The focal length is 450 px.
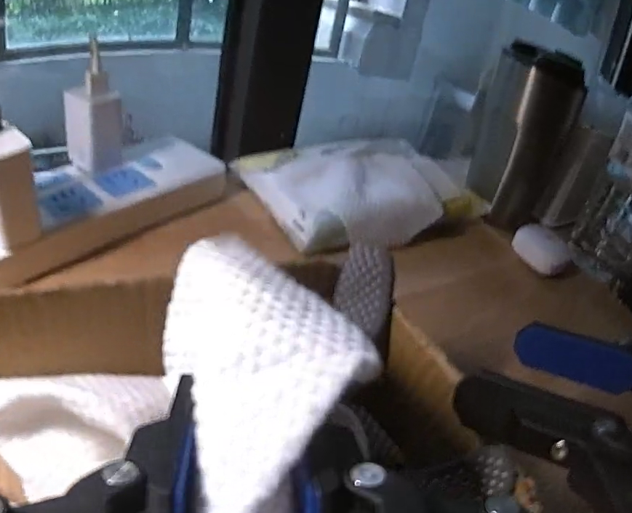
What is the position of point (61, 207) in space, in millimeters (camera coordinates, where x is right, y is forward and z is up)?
(-152, 236, 32)

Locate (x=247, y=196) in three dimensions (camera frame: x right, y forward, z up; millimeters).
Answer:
(-52, 341, 47)

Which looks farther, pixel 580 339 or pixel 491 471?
pixel 580 339

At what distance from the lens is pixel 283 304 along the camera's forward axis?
0.114 metres

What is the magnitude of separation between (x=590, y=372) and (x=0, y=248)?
0.952 ft

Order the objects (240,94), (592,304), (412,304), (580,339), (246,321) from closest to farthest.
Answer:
(246,321) → (580,339) → (412,304) → (592,304) → (240,94)

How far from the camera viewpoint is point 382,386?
0.583 feet

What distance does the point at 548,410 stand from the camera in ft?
0.347

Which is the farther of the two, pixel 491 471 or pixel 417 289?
pixel 417 289

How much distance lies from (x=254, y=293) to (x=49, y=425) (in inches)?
3.50

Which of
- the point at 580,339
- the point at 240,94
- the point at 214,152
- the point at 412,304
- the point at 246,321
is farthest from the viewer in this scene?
the point at 214,152

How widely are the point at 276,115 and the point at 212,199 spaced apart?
15.6 centimetres

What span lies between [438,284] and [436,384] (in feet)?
0.532

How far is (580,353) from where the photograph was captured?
15.4cm

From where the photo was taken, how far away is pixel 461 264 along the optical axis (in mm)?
333

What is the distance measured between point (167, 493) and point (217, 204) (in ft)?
0.879

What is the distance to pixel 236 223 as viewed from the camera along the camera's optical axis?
1.014 ft

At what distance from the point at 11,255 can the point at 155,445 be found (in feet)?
0.585

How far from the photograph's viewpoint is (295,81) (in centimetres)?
41.9

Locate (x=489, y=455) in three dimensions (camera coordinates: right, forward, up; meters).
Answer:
(0.058, 0.125, -0.062)

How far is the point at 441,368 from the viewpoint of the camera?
15.2 cm

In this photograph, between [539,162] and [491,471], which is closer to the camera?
[491,471]

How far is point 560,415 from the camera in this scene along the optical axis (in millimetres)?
102
